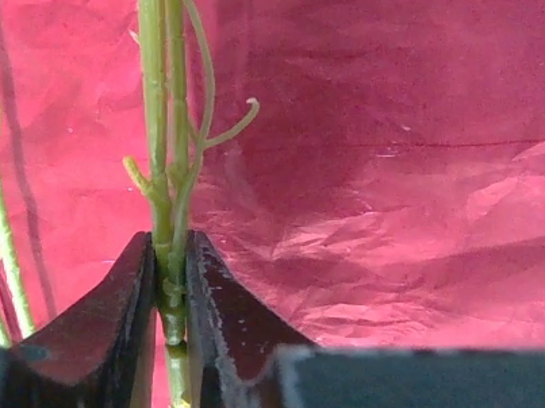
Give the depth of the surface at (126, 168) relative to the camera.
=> 0.162 m.
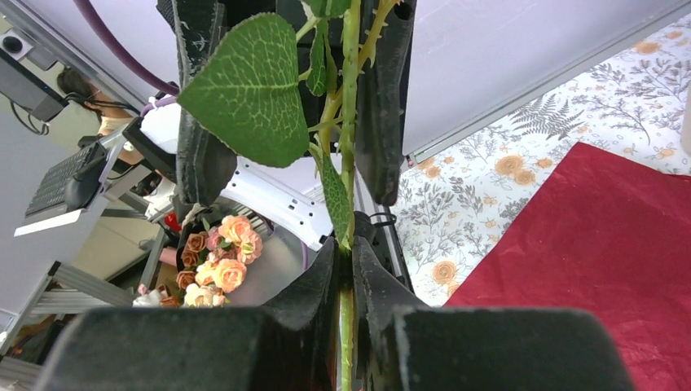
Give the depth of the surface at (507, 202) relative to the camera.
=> 0.560 m.
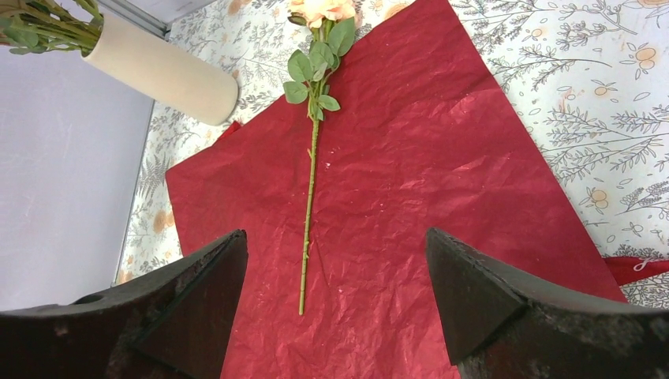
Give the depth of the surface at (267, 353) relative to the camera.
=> 0.454 m.
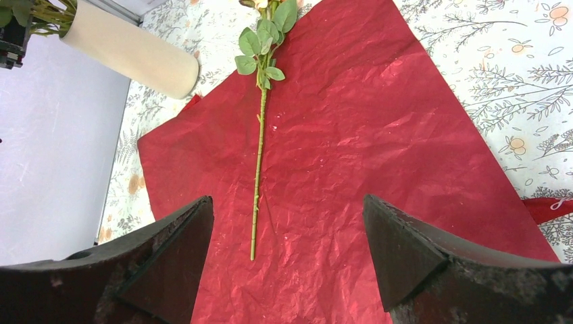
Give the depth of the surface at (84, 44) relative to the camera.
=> 0.447 m.
